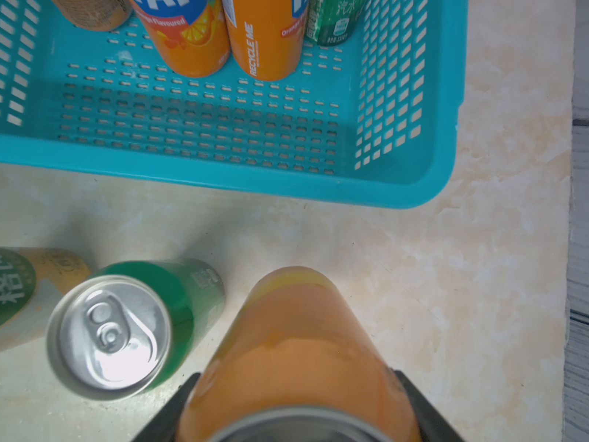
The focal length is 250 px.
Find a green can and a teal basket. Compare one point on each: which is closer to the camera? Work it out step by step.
Green can: at (126, 326), depth ≈ 11.4 cm
Teal basket: at (65, 97), depth ≈ 22.5 cm
Compare the depths: 11.4 < 22.5
Answer: green can
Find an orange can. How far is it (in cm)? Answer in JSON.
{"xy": [266, 23], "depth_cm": 16.9}
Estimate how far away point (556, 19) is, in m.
0.28
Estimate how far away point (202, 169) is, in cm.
13.7
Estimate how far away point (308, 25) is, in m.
0.22
